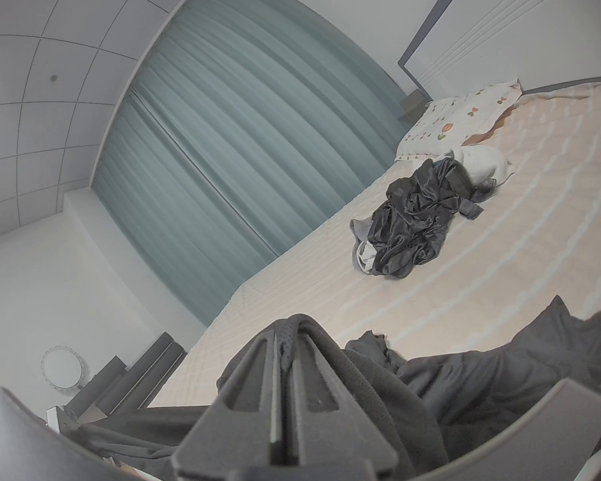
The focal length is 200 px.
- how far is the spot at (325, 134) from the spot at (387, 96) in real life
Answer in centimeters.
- 57.7 cm
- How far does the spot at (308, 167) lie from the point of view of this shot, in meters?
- 1.577 m
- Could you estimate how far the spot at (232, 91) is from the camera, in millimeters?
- 1401 mm
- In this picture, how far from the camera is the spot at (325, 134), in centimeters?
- 146.2 cm
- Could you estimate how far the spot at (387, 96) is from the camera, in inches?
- 50.7 in
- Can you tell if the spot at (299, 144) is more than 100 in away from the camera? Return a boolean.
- False
